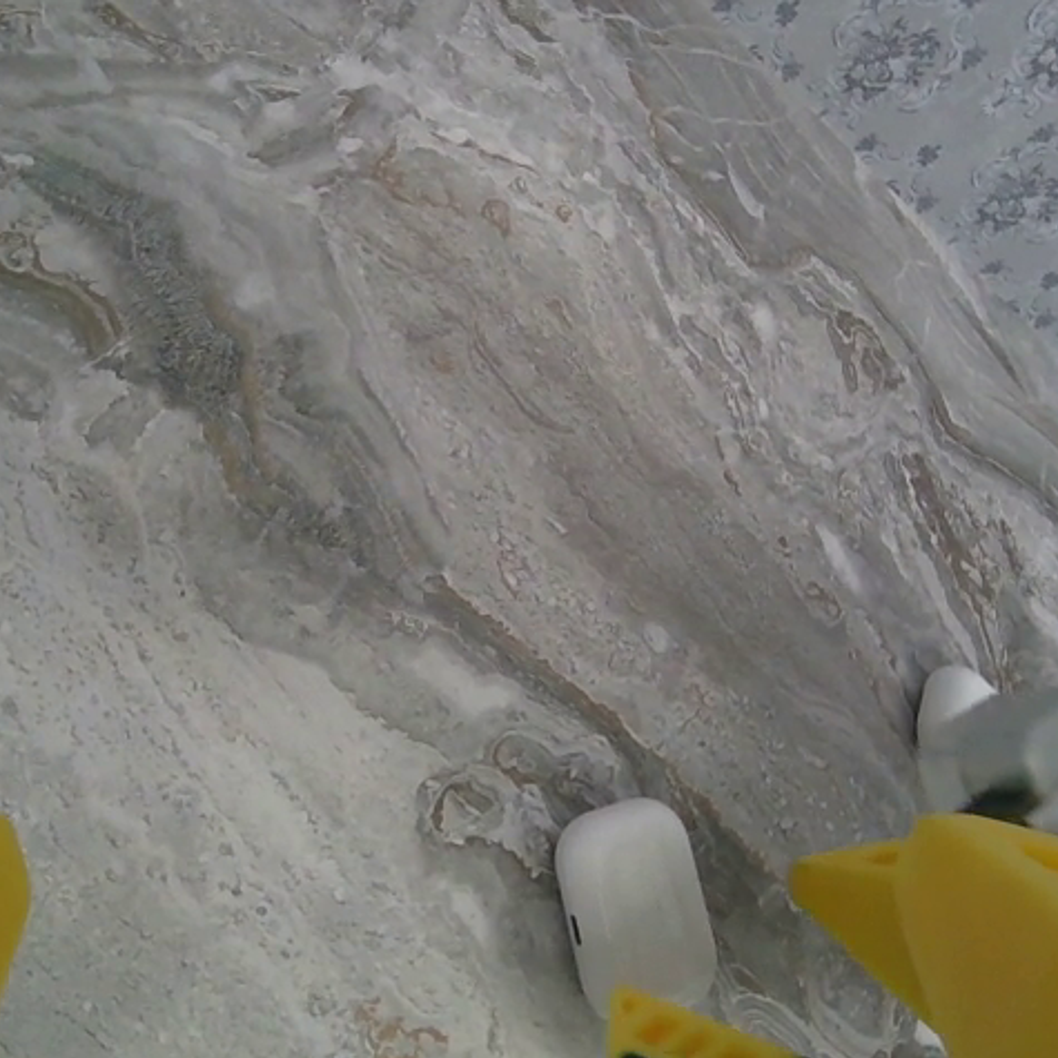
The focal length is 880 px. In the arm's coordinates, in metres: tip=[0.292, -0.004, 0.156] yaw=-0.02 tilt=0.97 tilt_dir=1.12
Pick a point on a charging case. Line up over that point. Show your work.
Charging case: at (638, 918)
Going straight down, the gripper lands at: (140, 872)
Gap right in the picture ≈ 0.135 m
Gap up in the picture ≈ -0.010 m
Picture right, in the arm's axes = (cos(yaw), sin(yaw)) = (cos(-0.02), sin(-0.02)) = (1.000, -0.020)
Picture up, in the arm's axes = (-sin(yaw), cos(yaw)) = (0.020, 1.000)
Move = gap right × picture right + gap up × picture up = 0.135 × (1.000, -0.020) + (-0.010) × (0.020, 1.000) = (0.135, -0.013) m
New position = tip + move = (0.292, -0.004) + (0.135, -0.013) = (0.427, -0.017) m
Length of the move = √(0.135² + (-0.013)²) = 0.136 m
Already lined up (within 0.02 m)? 0.136 ≥ 0.02, so no
